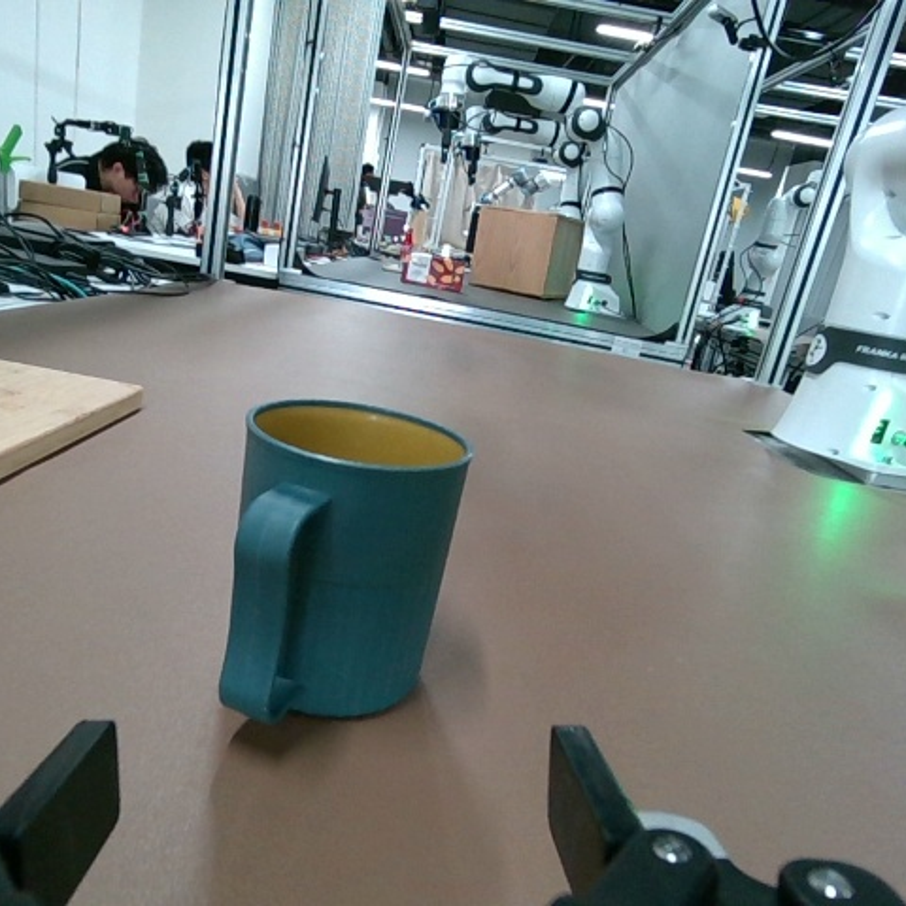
<question>Determine if the end effector, advanced 0.04 metres along its pointing direction, would still be short of the cup at 350,482.
A) Yes B) No</question>
<answer>A)</answer>
<question>Gripper aimed at the cup at 350,482, within 0.04 metres?
A) No B) Yes</question>
<answer>A)</answer>
